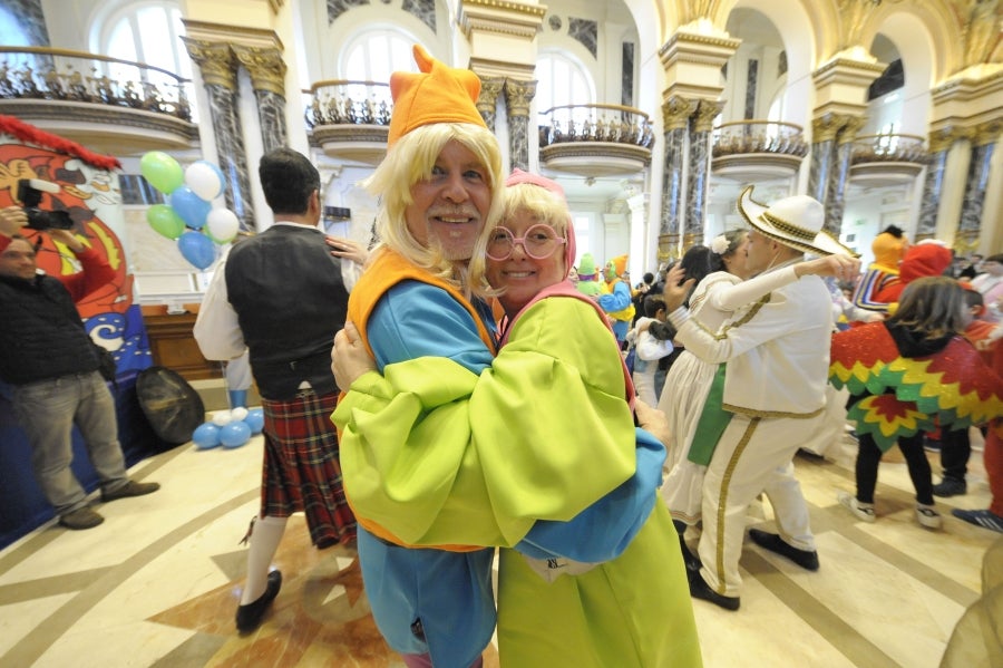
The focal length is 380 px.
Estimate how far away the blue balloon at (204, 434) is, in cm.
375.4
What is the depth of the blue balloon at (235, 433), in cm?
378.5
